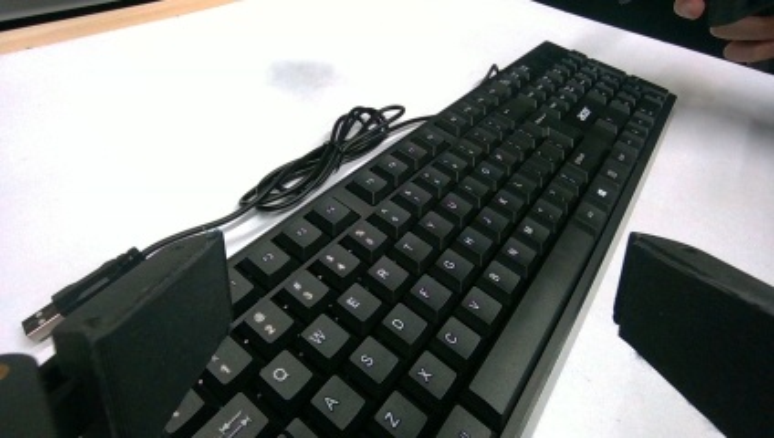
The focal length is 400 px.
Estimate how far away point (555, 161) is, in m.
0.243
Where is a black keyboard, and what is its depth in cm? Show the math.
Location: (409, 289)
Edge pixels: (301, 208), (568, 331)
Size in pixels = sqrt((568 - 301)**2 + (331 - 208)**2) = 294 px
True size ~ 13.1 cm
Distance from the camera = focal length * true size / size in pixels = 400 * 13.1 / 294 = 17.8 cm
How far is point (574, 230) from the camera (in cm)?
20.4
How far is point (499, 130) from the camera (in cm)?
25.6
